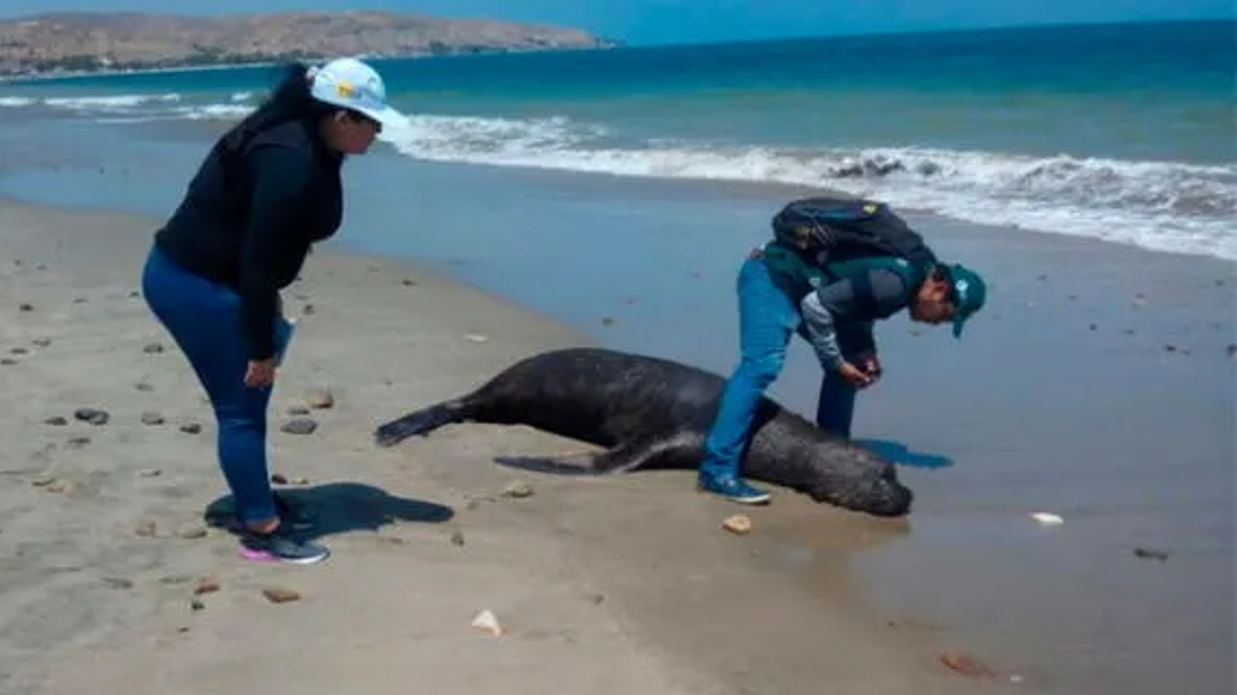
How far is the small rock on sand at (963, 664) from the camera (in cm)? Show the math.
Edge pixels: (938, 658), (993, 671)
True span ≈ 16.4 cm
Apparent span = √((993 − 938)² + (671 − 658)²) = 57 px
Focal length ≈ 1500 px
Depth = focal length × true span ÷ apparent span = 1500 × 16.4 ÷ 57 = 431.6 cm
